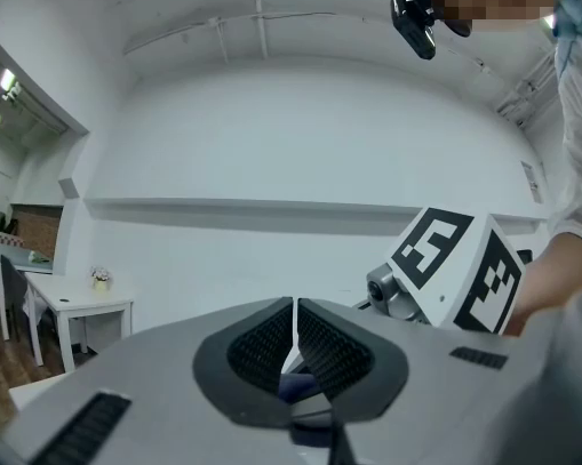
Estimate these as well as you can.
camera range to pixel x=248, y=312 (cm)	9.8
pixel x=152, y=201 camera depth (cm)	104.1
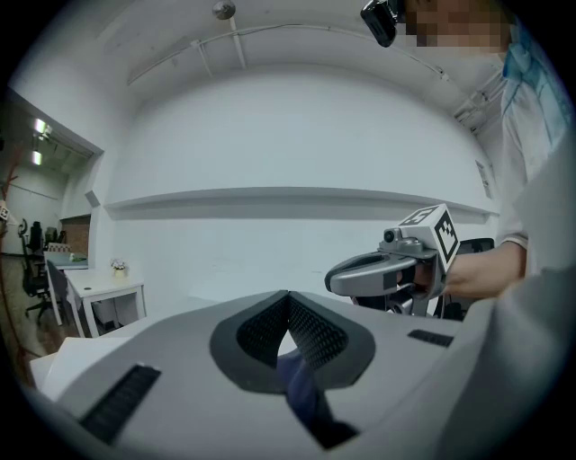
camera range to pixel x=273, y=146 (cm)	79.8
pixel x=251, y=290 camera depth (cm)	84.4
